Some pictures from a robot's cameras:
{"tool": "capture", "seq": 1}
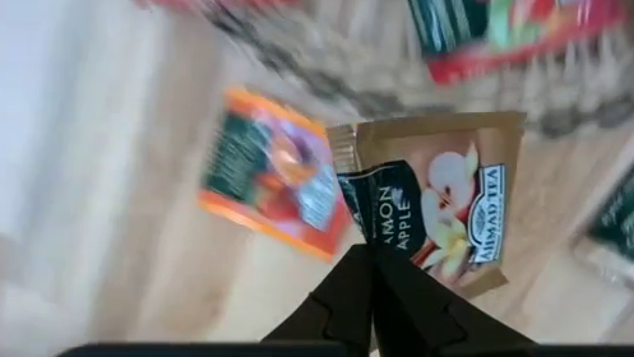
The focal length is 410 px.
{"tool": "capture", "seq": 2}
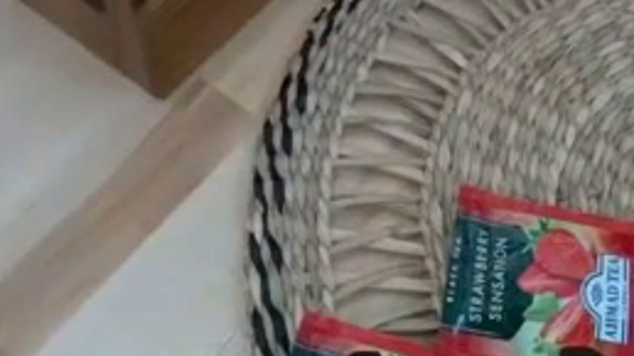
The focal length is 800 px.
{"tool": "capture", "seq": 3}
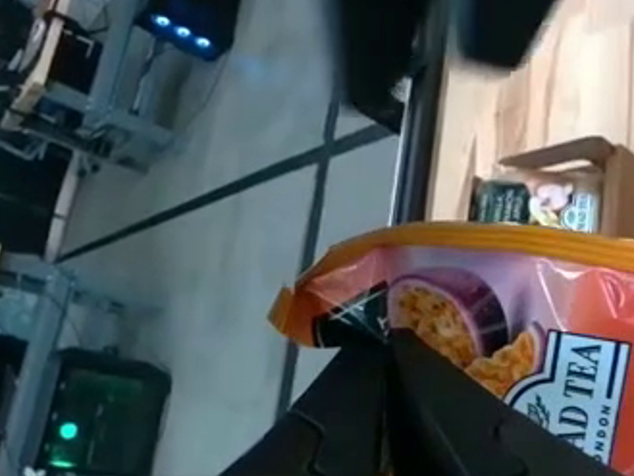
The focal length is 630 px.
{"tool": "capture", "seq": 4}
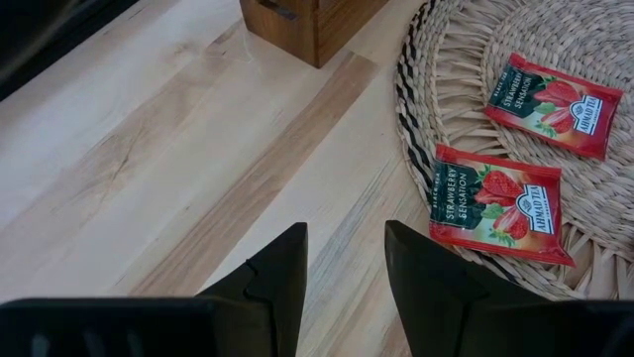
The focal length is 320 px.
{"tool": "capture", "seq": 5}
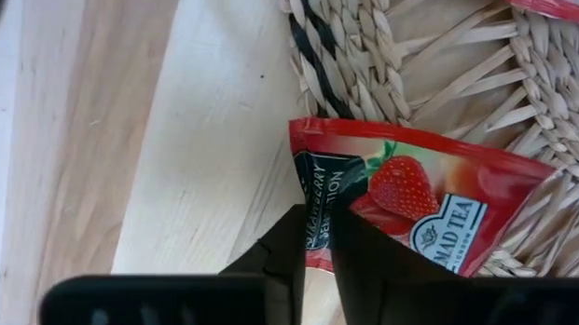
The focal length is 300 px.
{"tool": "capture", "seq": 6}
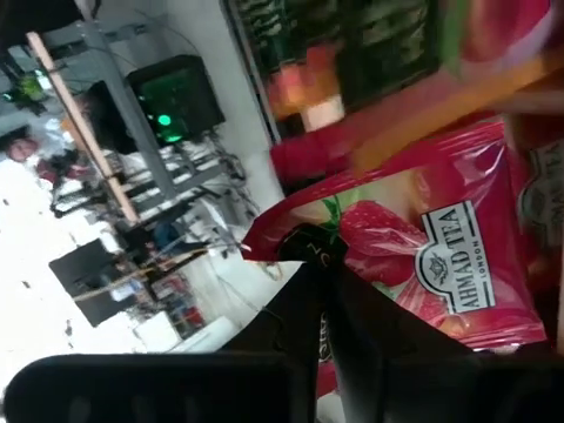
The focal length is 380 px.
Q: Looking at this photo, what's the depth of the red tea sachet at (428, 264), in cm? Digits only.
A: 9.5
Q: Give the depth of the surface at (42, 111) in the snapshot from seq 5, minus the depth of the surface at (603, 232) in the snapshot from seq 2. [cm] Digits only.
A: -18.3
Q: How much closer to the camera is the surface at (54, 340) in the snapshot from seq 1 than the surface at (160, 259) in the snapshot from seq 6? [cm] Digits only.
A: 297.8
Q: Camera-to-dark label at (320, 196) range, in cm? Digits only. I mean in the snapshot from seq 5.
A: 9.6
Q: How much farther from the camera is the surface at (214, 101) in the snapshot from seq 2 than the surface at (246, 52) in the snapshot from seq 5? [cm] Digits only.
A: 21.9
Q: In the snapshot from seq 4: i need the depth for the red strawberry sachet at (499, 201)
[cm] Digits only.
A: 18.3
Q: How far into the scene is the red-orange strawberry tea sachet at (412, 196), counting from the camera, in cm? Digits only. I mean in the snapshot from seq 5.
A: 9.2
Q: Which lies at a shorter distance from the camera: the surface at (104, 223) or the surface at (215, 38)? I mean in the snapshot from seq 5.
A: surface at (215, 38)
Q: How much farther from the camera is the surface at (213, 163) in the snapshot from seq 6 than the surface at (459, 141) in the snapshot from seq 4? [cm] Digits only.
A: 268.8
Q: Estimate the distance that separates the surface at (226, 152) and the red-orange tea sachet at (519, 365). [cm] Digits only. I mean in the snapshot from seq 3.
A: 295.2
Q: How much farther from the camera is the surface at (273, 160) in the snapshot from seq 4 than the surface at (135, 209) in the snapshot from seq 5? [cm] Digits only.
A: 9.8
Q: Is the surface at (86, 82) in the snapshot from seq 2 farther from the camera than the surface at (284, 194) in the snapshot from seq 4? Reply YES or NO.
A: YES
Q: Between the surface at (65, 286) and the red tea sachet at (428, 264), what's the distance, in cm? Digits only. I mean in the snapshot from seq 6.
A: 310.0
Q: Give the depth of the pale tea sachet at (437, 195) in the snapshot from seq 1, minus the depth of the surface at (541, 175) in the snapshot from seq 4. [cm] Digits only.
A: -8.3
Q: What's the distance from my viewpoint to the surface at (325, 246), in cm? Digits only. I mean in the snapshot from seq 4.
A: 18.5
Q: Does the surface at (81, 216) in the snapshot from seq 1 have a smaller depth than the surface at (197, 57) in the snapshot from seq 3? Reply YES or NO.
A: YES
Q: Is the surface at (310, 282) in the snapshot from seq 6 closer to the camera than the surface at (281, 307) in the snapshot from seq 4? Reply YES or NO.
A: NO
